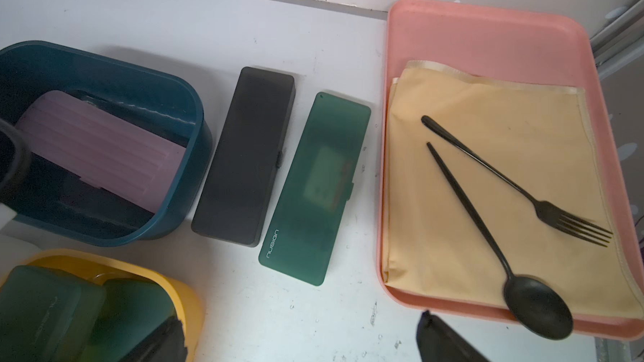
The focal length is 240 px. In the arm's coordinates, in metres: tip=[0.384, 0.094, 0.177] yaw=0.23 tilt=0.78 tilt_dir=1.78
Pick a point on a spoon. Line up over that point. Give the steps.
Spoon: at (537, 309)
Spot straight below the gripper: (298, 295)
Offset right in the image ≈ 0.226 m
Offset up in the image ≈ -0.010 m
Image right, in the arm's axes = (cos(yaw), sin(yaw)) = (cos(0.23), sin(0.23)) = (0.974, 0.228)
Image up, in the arm's axes = (-sin(yaw), cos(yaw)) = (-0.228, 0.974)
Move = offset right × image right + offset up × image up = 0.226 × (0.974, 0.228) + (-0.010) × (-0.228, 0.974) = (0.222, 0.042) m
New position = tip + move = (0.384, 0.094) + (0.222, 0.042) = (0.606, 0.136) m
Length of the move = √(0.222² + 0.042²) = 0.226 m
Already lined up (within 0.02 m)? 0.226 ≥ 0.02, so no
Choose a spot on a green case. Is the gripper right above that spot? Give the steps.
Green case: at (315, 188)
Spot straight below the gripper: (298, 295)
Offset right in the image ≈ 0.017 m
Offset up in the image ≈ 0.101 m
Image right, in the arm's axes = (cos(yaw), sin(yaw)) = (cos(0.23), sin(0.23)) = (0.974, 0.228)
Image up, in the arm's axes = (-sin(yaw), cos(yaw)) = (-0.228, 0.974)
Move = offset right × image right + offset up × image up = 0.017 × (0.974, 0.228) + 0.101 × (-0.228, 0.974) = (-0.006, 0.102) m
New position = tip + move = (0.384, 0.094) + (-0.006, 0.102) = (0.378, 0.196) m
Length of the move = √((-0.006)² + 0.102²) = 0.102 m
Lined up (within 0.02 m)? 0.102 ≥ 0.02, so no
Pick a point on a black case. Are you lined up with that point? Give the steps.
Black case: at (244, 156)
Spot straight below the gripper: (298, 295)
Offset right in the image ≈ -0.062 m
Offset up in the image ≈ 0.135 m
Image right, in the arm's axes = (cos(yaw), sin(yaw)) = (cos(0.23), sin(0.23)) = (0.974, 0.228)
Image up, in the arm's axes = (-sin(yaw), cos(yaw)) = (-0.228, 0.974)
Move = offset right × image right + offset up × image up = -0.062 × (0.974, 0.228) + 0.135 × (-0.228, 0.974) = (-0.091, 0.117) m
New position = tip + move = (0.384, 0.094) + (-0.091, 0.117) = (0.293, 0.211) m
Length of the move = √((-0.091)² + 0.117²) = 0.148 m
Lined up (within 0.02 m)? 0.148 ≥ 0.02, so no
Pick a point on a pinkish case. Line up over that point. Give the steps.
Pinkish case: at (103, 148)
Spot straight below the gripper: (298, 295)
Offset right in the image ≈ -0.218 m
Offset up in the image ≈ 0.142 m
Image right, in the arm's axes = (cos(yaw), sin(yaw)) = (cos(0.23), sin(0.23)) = (0.974, 0.228)
Image up, in the arm's axes = (-sin(yaw), cos(yaw)) = (-0.228, 0.974)
Move = offset right × image right + offset up × image up = -0.218 × (0.974, 0.228) + 0.142 × (-0.228, 0.974) = (-0.245, 0.089) m
New position = tip + move = (0.384, 0.094) + (-0.245, 0.089) = (0.139, 0.183) m
Length of the move = √((-0.245)² + 0.089²) = 0.261 m
Already lined up (within 0.02 m)? 0.261 ≥ 0.02, so no
